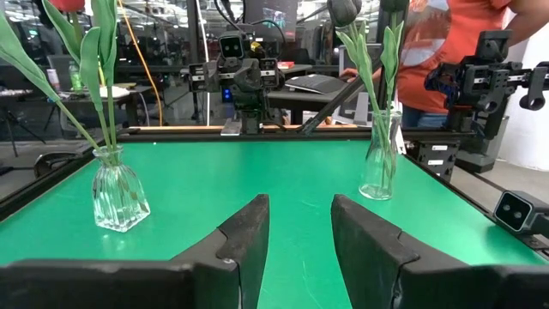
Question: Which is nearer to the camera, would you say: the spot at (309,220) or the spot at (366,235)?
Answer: The nearer one is the spot at (366,235).

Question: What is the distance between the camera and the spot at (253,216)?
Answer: It's roughly 3.2 inches from the lens.

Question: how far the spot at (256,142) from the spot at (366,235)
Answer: My estimate is 29.4 inches.

